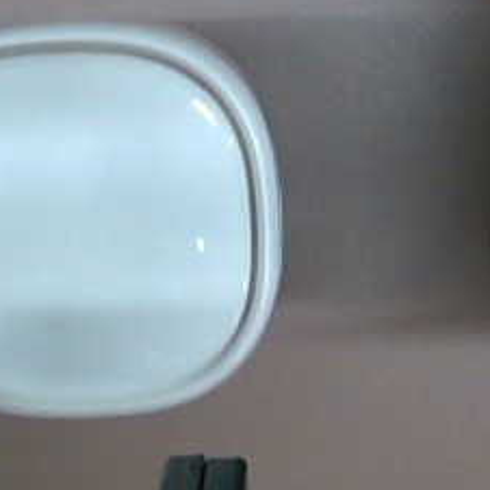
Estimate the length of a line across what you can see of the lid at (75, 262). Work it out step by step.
Actual size ≈ 13.1 cm
Endpoints: (75, 24), (75, 415)
Apparent size = 415 - 24 = 391 px
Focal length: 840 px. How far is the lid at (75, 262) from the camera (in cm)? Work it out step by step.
Depth = focal length · actual size / apparent size = 840 · 13.1 / 391 = 28.1 cm
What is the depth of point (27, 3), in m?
0.385
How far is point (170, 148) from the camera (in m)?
0.268
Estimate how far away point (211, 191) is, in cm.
27.2
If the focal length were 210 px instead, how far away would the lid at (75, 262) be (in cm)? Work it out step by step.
Depth = focal length · actual size / apparent size = 210 · 13.1 / 391 = 7.0 cm
